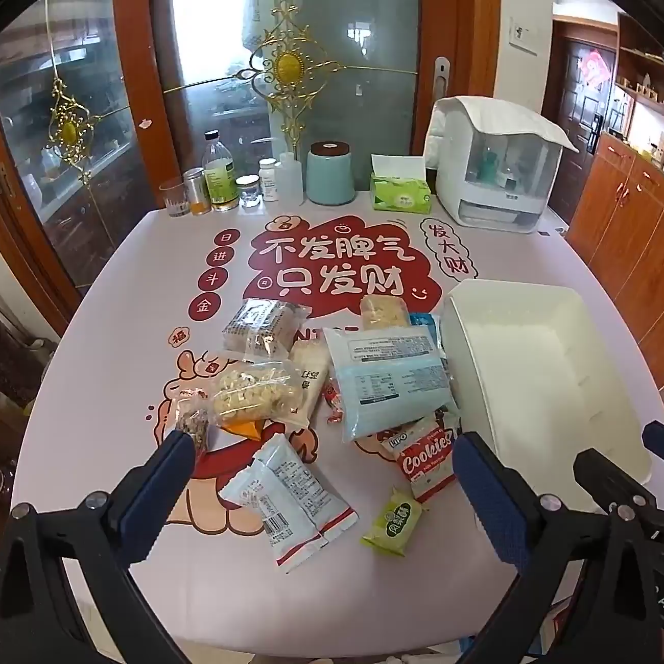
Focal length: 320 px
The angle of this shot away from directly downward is 40°.
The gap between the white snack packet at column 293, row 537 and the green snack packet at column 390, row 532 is 3.6 cm.
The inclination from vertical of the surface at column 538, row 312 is 6°.
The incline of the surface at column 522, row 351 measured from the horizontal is 1°.
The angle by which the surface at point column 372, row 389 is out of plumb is 76°.
